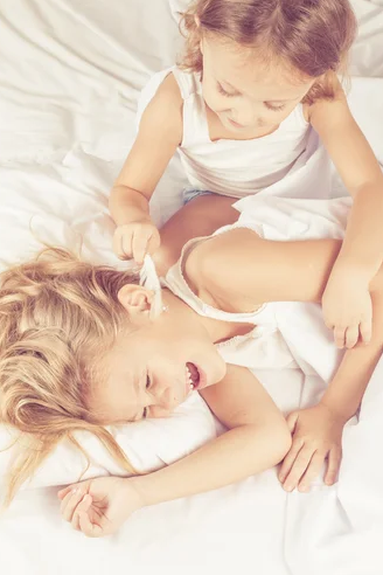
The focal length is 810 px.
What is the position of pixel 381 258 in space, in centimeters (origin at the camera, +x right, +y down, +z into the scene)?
(26, -4, 110)

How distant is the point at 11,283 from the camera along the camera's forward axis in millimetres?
1148

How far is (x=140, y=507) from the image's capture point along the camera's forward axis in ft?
3.44

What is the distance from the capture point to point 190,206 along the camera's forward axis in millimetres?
1372

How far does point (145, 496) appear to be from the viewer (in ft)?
3.39

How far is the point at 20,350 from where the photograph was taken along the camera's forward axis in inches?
42.2

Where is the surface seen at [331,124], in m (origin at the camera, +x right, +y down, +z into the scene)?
(0.21, -0.25, 1.23)

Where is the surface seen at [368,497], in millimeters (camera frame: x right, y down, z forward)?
(218, 259, 1000)

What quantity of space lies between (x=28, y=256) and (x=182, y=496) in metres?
0.42

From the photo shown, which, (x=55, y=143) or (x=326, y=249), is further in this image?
(x=55, y=143)

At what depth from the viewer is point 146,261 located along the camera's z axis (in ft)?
3.79

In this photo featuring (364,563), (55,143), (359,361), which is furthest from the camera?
(55,143)

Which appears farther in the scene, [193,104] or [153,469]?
[193,104]

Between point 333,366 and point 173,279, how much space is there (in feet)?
0.87

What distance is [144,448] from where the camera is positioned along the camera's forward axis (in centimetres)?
108

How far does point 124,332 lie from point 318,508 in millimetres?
340

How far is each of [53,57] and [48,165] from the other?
1.10ft

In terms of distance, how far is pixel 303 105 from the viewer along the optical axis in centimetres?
125

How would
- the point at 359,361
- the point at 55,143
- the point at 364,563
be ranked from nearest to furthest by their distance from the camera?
the point at 364,563 < the point at 359,361 < the point at 55,143

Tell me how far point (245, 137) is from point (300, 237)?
0.24 metres

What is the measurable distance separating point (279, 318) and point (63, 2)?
2.99 feet

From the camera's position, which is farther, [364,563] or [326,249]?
[326,249]

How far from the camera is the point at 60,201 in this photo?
4.33ft
